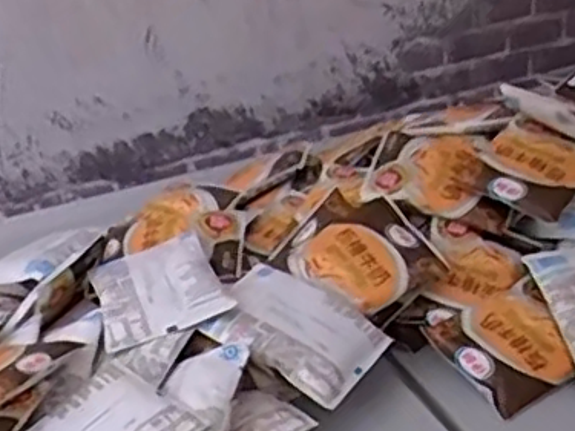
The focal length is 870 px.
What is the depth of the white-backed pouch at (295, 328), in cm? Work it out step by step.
Opposite edges: (230, 286), (369, 371)
True size: about 12.3 cm
Size in the image = sqrt((369 - 230)^2 + (371 - 286)^2) = 163 px
Depth = focal length * true size / size in the image = 870 * 12.3 / 163 = 65.7 cm
